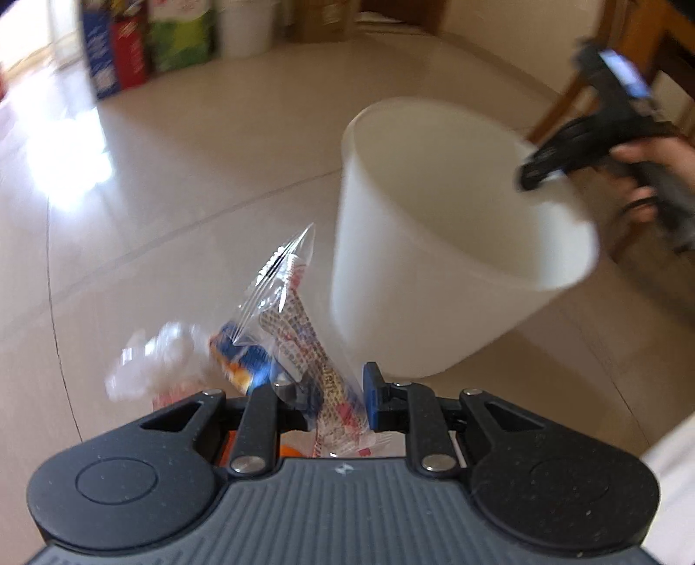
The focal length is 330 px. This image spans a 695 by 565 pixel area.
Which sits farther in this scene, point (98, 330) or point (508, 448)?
point (98, 330)

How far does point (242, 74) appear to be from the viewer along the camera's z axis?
841mm

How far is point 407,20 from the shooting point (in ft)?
5.306

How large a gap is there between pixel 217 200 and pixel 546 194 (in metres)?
0.507

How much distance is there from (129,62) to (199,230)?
0.827 meters

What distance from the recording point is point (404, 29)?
153.1cm

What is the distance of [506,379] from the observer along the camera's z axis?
0.431 m

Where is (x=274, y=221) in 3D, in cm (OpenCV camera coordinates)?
(-11.9, -11.8, 52.0)

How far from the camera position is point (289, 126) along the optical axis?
0.681 m

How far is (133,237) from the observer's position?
0.462 m

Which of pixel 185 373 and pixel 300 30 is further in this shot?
pixel 300 30

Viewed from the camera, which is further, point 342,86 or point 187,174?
point 342,86

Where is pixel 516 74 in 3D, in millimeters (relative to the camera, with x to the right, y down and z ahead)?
(1023, -1319, 1428)

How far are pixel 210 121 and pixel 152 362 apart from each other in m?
0.626

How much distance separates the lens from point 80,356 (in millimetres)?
344

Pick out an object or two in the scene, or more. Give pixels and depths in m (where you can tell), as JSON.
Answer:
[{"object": "blue juice carton", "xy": [243, 360], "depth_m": 0.356}, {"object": "white trash bin", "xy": [433, 269]}, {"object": "clear plastic snack wrapper", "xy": [299, 322]}, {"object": "clear plastic bag", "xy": [152, 364]}]

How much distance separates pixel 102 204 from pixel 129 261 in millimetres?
188

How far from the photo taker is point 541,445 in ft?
0.197
